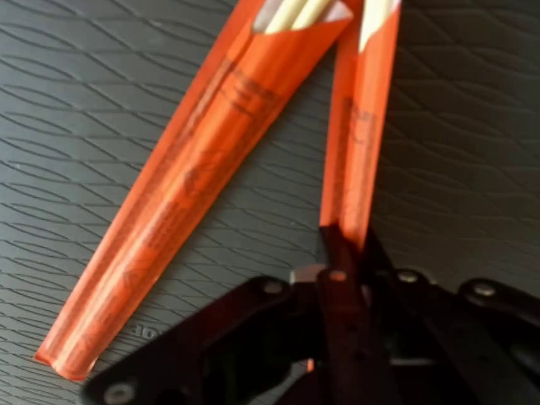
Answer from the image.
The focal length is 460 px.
Give the depth of the loose packet at [194, 176] relative to the camera. Roughly is fine.
About 15 centimetres.
distance from camera to pixel [125, 346]? Roughly is fine.
About 22 centimetres.
From this vantage point, how far off is pixel [427, 39]? Roughly is fine.
About 13 centimetres.
distance from camera to pixel [115, 89]? Roughly is fine.
About 15 centimetres.
